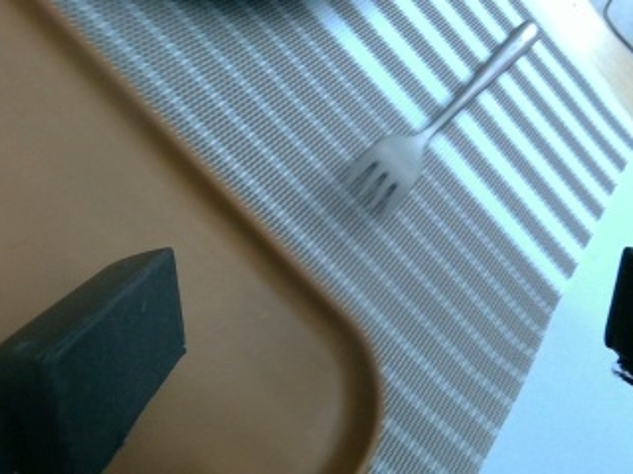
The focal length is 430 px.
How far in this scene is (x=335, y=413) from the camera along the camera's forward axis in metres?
0.137

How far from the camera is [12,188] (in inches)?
4.81

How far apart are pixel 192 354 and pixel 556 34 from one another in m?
0.260

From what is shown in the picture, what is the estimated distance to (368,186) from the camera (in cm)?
16.7

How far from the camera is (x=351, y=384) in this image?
13.9 centimetres

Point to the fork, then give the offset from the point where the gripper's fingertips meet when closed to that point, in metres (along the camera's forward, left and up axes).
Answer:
(394, 160), offset (0.062, -0.014, 0.040)

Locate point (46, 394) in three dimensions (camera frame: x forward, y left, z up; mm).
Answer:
(57, 34, -20)

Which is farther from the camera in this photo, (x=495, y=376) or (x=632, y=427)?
(x=632, y=427)

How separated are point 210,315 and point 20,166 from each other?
0.215 ft

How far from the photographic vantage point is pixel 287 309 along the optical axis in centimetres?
14.0

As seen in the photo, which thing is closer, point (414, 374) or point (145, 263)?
point (145, 263)

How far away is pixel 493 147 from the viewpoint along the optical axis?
0.651ft

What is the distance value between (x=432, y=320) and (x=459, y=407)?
0.034 m

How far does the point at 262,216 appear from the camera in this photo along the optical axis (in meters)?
0.148

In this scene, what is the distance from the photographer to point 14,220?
4.74 inches

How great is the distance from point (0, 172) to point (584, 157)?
254 mm

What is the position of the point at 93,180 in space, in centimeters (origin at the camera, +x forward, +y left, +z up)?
(12.9, 6.4, 1.6)
